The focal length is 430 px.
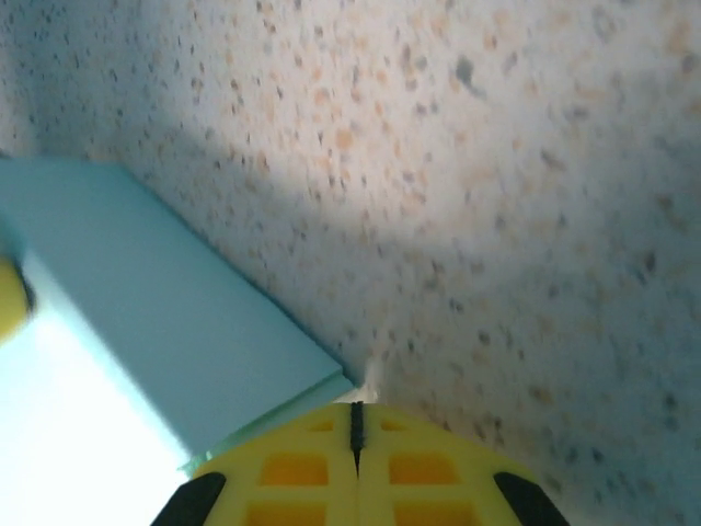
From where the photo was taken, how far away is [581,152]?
0.214 ft

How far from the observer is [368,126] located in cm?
8.5

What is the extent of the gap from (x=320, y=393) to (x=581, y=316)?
0.05 meters

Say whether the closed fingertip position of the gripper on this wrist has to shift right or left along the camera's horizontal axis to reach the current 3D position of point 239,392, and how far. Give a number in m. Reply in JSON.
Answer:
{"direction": "left", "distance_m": 0.023}

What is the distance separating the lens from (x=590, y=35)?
61 mm

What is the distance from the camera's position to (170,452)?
0.236ft

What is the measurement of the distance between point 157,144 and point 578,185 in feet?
0.36

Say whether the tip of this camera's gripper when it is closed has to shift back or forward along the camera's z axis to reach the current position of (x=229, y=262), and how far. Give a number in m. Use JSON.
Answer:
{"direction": "forward", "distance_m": 0.024}

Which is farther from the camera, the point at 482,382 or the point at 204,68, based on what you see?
the point at 204,68

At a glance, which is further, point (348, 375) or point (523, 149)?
point (348, 375)

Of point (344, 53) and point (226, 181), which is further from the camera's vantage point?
point (226, 181)

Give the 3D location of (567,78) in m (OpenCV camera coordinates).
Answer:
(0.033, -0.029, 0.064)

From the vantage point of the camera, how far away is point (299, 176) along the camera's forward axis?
0.318 ft

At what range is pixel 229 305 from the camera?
101 millimetres

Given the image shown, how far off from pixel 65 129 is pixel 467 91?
147 mm

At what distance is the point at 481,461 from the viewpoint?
66 mm

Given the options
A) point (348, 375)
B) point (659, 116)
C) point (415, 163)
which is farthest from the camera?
point (348, 375)

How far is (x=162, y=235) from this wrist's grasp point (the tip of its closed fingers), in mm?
70

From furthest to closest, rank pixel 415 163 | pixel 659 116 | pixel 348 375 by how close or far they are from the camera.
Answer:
pixel 348 375 → pixel 415 163 → pixel 659 116

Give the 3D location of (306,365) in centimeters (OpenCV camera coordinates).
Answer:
(-1.0, 2.2, 9.5)

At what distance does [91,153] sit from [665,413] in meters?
0.17

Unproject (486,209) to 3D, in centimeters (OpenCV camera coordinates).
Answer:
(2.4, -1.0, 7.5)

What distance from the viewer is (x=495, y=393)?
8.1 centimetres

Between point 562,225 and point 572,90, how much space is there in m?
0.02

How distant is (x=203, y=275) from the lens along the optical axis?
0.11 metres

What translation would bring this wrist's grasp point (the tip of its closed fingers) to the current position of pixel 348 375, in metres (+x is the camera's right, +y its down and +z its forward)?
(-0.002, -0.009, 0.008)
